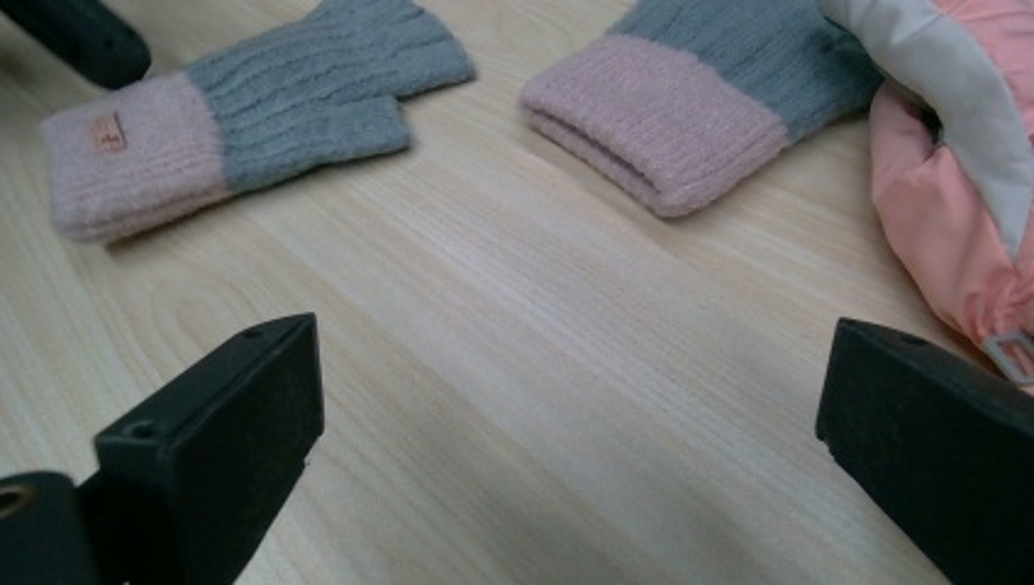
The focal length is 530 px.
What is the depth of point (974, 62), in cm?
12.6
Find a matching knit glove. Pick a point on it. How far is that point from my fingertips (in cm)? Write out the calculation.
Where the fingertips would meet: pixel (558, 323), depth ≈ 11.2 cm
Matching knit glove: pixel (281, 106), depth ≈ 19.9 cm
Ahead = object depth - fingertip depth = 19.9 - 11.2 = 8.7 cm
Right of the fingertips ≈ -9.7 cm
Down from the fingertips ≈ -7.7 cm
Straight-line distance = sqrt(ahead^2 + right^2 + down^2) = sqrt(8.7^2 + (-9.7)^2 + (-7.7)^2) = 15.1 cm
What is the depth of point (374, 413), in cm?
14.2
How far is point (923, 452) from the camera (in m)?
0.068
